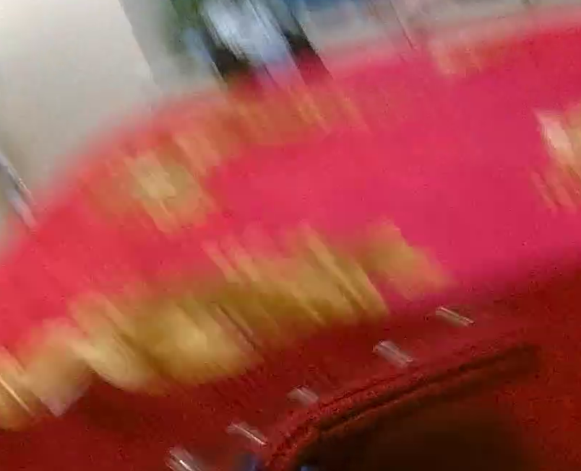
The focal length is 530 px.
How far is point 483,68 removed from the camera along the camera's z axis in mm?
899

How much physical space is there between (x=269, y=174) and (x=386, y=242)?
0.878 feet

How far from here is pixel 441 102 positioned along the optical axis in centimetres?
76.2

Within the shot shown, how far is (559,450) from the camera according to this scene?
201 mm

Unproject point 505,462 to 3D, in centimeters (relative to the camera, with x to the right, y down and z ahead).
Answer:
(9.2, 9.2, 20.1)

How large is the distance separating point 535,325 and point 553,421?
0.071 m

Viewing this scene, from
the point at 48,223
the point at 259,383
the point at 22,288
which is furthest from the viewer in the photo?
the point at 48,223

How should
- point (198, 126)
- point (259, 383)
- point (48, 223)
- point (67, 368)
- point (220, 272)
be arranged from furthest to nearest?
point (198, 126), point (48, 223), point (220, 272), point (67, 368), point (259, 383)

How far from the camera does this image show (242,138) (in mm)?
886

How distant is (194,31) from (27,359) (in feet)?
5.496

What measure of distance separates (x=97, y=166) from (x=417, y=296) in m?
0.939

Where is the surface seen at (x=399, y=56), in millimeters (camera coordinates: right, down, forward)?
(243, -411, 1164)

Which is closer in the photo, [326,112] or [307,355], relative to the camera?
[307,355]

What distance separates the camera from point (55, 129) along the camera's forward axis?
184.8 cm

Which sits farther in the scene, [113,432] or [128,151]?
[128,151]

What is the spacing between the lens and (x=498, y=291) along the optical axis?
0.317m

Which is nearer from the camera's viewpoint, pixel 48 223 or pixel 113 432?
pixel 113 432

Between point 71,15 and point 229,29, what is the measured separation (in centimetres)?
56.5

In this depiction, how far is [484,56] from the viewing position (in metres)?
0.975

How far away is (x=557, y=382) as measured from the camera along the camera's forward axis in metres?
0.235

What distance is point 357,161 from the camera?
2.069 feet

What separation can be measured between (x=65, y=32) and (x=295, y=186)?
1513 mm

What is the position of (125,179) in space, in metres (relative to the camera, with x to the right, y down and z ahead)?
(-0.285, -0.105, 0.918)
